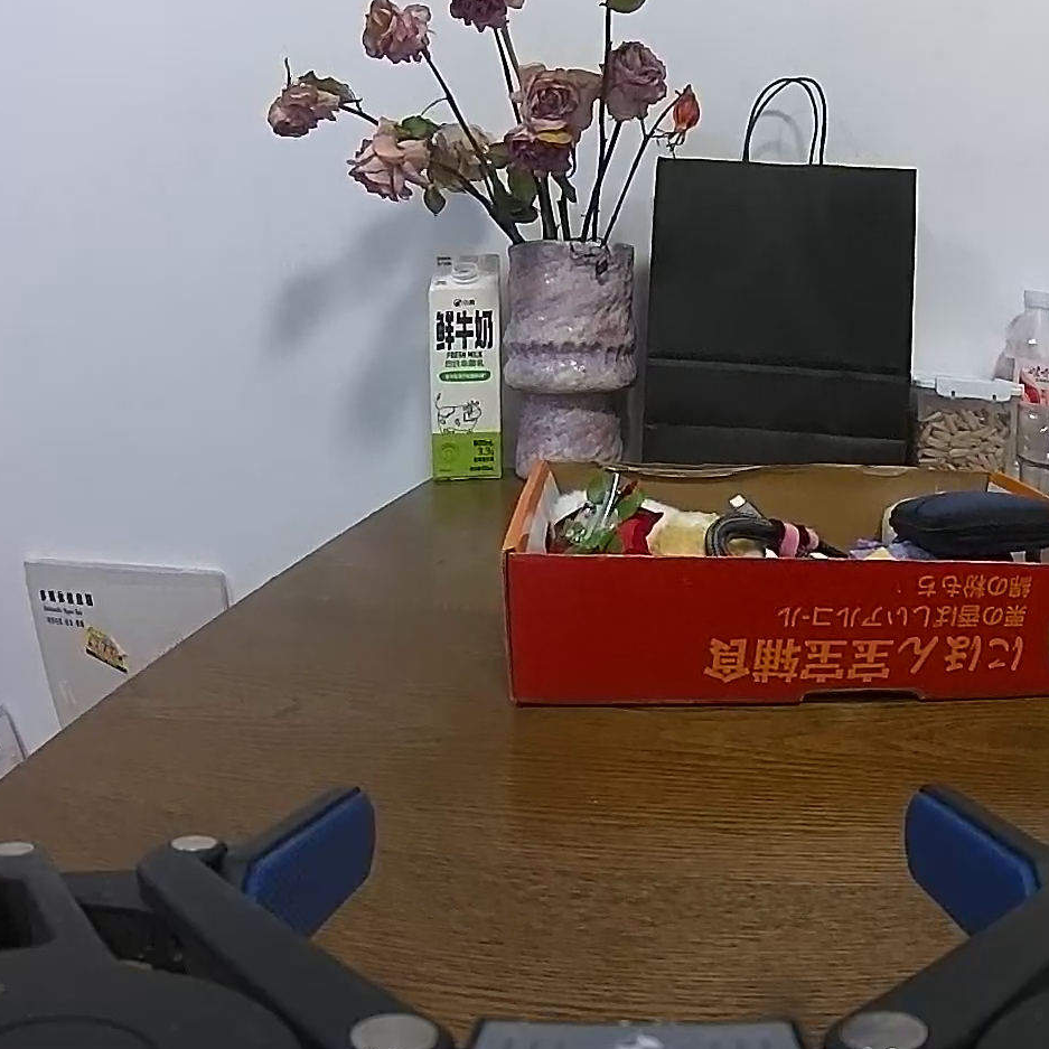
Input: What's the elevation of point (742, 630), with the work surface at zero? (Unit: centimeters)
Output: 4.1
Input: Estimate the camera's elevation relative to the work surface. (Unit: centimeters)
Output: 17.8
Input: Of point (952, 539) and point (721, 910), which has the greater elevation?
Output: point (952, 539)
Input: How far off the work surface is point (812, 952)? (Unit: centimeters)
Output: 0.0
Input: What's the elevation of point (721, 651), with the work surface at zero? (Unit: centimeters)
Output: 3.1
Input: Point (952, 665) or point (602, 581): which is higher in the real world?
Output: point (602, 581)
